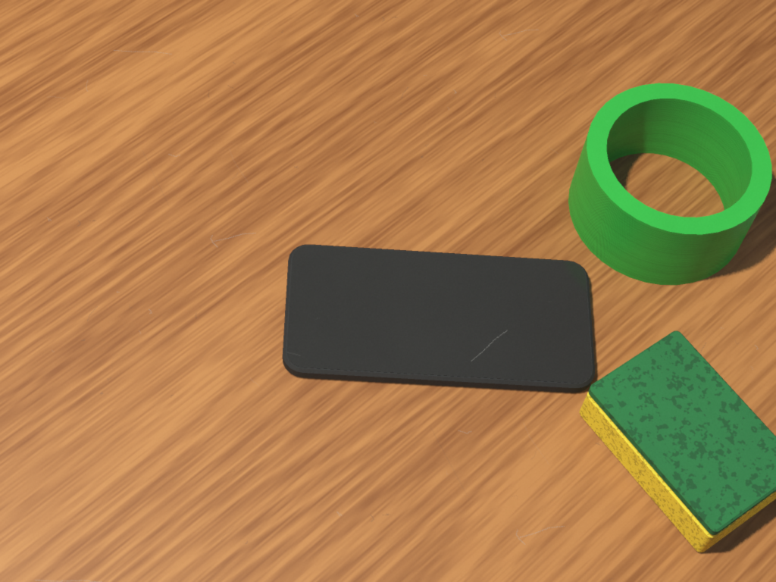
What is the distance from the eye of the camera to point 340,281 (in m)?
0.740

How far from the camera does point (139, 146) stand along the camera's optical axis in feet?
2.566

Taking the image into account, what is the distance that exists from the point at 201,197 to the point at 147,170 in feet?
0.110

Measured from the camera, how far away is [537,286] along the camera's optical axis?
749 millimetres

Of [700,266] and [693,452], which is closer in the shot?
[693,452]

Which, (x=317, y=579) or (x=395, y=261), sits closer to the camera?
(x=317, y=579)

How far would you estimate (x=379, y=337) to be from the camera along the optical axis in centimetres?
72.4

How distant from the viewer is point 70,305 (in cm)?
72.7

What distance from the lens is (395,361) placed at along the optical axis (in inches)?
28.27

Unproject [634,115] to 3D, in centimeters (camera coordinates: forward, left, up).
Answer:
(77.6, -13.1, 9.3)

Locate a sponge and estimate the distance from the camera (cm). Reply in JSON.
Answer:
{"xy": [685, 439], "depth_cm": 68.7}

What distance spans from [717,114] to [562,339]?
0.490 ft

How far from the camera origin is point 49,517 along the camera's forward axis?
66.9cm

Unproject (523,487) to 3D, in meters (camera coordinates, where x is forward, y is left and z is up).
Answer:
(0.698, -0.065, -0.094)

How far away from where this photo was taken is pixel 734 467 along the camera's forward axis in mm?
682

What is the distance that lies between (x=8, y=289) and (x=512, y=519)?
273mm

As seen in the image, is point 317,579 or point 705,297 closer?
point 317,579

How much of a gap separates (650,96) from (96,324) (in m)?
0.310
